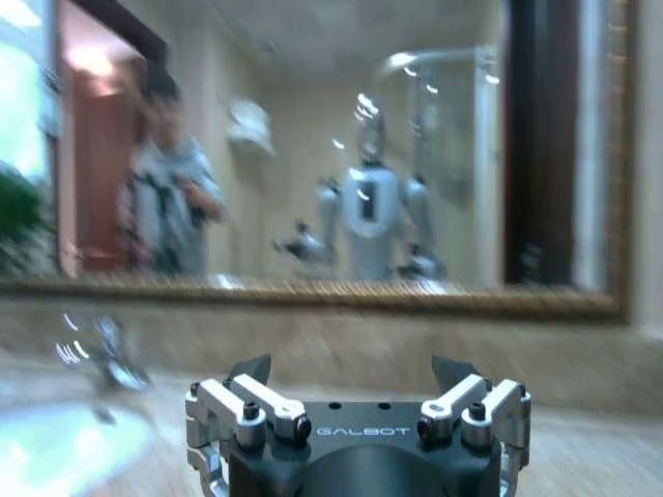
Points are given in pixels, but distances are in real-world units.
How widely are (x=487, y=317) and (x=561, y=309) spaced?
0.13 m

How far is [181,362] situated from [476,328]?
66.2cm

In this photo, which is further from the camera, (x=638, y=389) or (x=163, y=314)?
(x=163, y=314)

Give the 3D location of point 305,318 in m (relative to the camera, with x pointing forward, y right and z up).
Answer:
(0.736, -0.061, -0.100)

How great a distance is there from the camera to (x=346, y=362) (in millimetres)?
716

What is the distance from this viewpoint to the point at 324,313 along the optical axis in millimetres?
725

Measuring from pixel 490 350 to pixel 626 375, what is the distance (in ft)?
0.76

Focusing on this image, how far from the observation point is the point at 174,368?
0.81 meters

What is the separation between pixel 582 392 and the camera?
0.62 meters

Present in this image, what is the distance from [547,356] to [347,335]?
1.260ft

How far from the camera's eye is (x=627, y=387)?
1.985ft

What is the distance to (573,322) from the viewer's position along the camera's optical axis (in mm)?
625

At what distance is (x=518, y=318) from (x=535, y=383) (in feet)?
0.31

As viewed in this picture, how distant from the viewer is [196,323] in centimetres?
79.3

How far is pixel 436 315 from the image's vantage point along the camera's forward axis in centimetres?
67.6

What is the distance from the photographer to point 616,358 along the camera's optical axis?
1.996ft

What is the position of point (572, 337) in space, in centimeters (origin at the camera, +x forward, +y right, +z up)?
(62.5, 44.6, -11.1)

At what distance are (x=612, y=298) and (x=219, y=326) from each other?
791 millimetres

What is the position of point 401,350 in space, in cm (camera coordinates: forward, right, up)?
(69.3, 14.0, -14.4)
